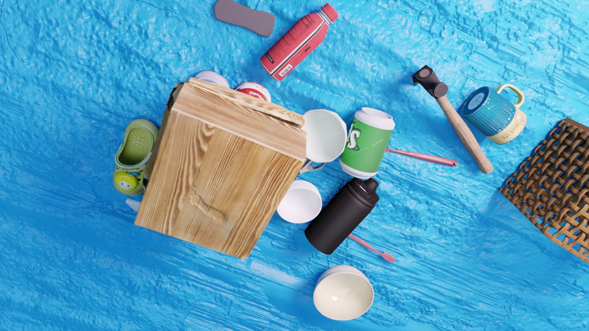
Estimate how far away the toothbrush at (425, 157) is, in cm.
96.6
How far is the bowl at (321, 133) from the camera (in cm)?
91.3
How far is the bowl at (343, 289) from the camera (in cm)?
107.7
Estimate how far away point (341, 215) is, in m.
0.941
